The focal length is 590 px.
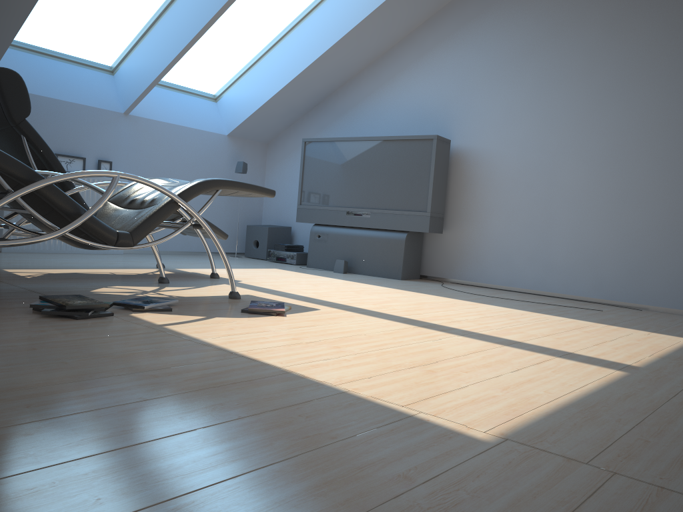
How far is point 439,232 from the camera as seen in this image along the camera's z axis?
5.96 metres

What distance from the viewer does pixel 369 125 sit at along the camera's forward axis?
22.2ft

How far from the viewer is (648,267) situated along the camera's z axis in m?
4.88

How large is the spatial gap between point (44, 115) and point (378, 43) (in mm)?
3483

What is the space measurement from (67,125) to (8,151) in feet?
7.39

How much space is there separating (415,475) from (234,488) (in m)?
0.36

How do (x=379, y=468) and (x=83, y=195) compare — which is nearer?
(x=379, y=468)

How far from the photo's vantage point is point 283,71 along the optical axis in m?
6.72

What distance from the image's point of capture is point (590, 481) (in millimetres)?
1229

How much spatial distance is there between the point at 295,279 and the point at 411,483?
13.0ft

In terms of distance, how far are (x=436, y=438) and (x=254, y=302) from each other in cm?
201

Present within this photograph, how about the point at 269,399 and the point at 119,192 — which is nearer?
the point at 269,399

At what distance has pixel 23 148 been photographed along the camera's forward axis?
3681 mm

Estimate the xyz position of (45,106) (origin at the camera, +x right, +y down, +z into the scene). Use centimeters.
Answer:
(-285, -144, 569)

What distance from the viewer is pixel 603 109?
5.12 metres

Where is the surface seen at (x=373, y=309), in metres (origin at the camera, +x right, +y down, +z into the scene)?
(0.20, 0.32, 3.62)

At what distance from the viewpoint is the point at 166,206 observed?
10.5 ft

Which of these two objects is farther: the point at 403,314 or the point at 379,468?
the point at 403,314

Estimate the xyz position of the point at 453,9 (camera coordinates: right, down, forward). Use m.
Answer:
(1.15, -2.54, 6.10)

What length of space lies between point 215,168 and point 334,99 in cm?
168

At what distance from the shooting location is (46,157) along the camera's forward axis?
3657mm

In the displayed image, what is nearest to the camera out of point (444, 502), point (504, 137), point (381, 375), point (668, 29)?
point (444, 502)

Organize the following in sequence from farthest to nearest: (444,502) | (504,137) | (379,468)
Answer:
1. (504,137)
2. (379,468)
3. (444,502)
